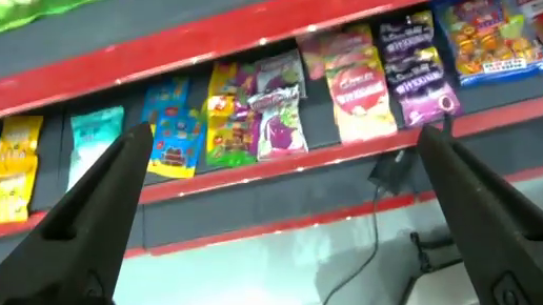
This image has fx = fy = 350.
Say the depth of pixel (292, 207). Roughly is fine. Tell me briefly.

Roughly 108 centimeters from the viewpoint.

For my depth test, please say which of pixel (121, 68) and pixel (312, 232) is the farther object. Tell me briefly.

Pixel (312, 232) is further.

camera to pixel (391, 277) distance pls
Roughly is fine. Tell me briefly.

It's roughly 105 centimeters from the lens.

Tell me how far into the scene pixel (223, 289) sits, measured from the camera. Roughly is fine. Tell me briefly.

113 centimeters.

